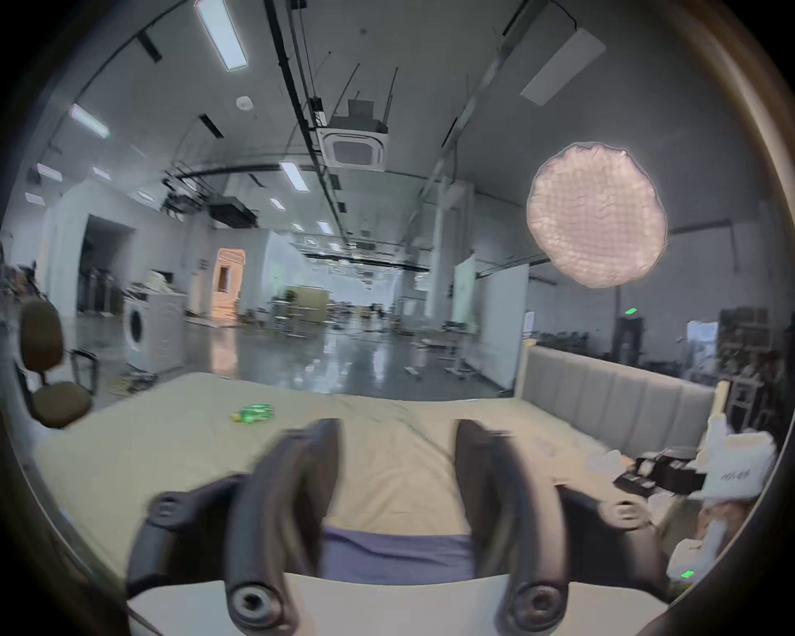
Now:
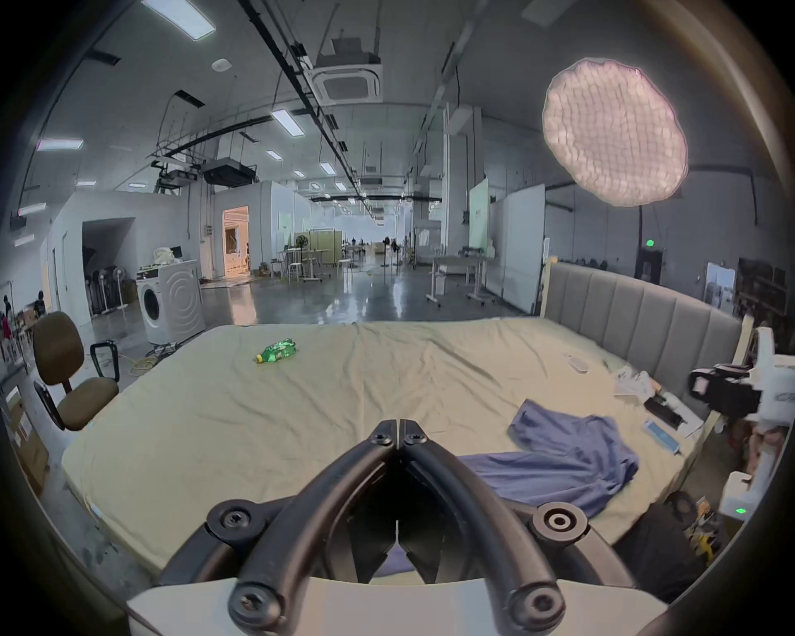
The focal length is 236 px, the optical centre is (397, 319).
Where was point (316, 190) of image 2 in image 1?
[311, 246]
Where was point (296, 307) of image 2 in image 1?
[276, 362]
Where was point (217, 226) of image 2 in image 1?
[211, 262]
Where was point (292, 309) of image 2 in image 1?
[272, 363]
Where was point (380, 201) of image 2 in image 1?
[371, 266]
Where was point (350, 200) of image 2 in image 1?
[343, 261]
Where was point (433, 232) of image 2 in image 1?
[419, 302]
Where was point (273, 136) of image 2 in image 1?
[279, 185]
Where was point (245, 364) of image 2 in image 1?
[221, 420]
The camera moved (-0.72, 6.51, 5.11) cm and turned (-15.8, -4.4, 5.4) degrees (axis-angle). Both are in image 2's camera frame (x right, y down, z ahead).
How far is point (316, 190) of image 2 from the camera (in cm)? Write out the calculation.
In image 1: (311, 246)
Lens distortion: too large to triangulate
Estimated depth ≈ 658.7 cm
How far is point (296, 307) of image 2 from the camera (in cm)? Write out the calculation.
In image 1: (276, 362)
Lens distortion: too large to triangulate
Estimated depth ≈ 335.7 cm
